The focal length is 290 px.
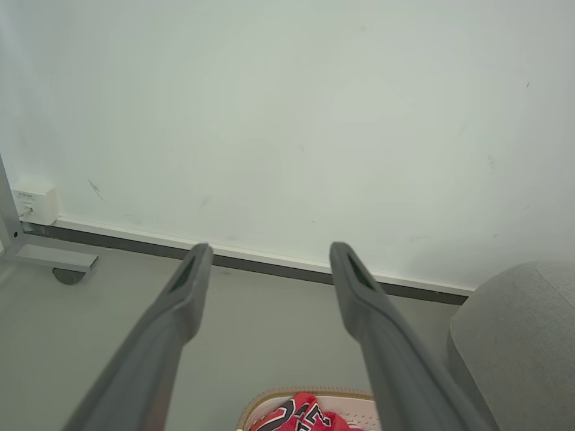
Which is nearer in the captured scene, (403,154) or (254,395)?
(254,395)

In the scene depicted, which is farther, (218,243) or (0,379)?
(218,243)

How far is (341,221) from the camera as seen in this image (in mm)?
765

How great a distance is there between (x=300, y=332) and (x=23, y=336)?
1.926 feet

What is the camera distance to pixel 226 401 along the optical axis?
1.694ft

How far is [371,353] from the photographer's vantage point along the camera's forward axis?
73 mm

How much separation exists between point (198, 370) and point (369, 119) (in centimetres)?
62.6

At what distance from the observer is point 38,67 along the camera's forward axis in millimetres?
548

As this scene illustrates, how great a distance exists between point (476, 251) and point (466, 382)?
0.373m

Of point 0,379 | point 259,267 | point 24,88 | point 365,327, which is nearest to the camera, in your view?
point 365,327

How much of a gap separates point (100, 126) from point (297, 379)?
693mm

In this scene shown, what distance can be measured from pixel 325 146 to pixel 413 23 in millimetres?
270

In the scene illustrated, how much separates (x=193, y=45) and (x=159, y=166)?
26.8 cm

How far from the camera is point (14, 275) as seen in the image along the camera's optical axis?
0.616 meters

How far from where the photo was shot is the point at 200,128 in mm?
631

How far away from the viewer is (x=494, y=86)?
0.615 m

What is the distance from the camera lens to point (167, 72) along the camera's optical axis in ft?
1.878

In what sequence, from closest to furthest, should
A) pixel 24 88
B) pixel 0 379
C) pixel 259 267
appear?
pixel 0 379, pixel 24 88, pixel 259 267

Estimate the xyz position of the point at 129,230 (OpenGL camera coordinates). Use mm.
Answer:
(-425, -39, -750)

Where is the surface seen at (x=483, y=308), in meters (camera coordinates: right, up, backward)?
(0.389, -0.186, -0.594)

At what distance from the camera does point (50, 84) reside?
565mm

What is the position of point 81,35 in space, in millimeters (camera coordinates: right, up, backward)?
(-394, 348, -528)

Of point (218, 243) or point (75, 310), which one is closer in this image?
point (75, 310)
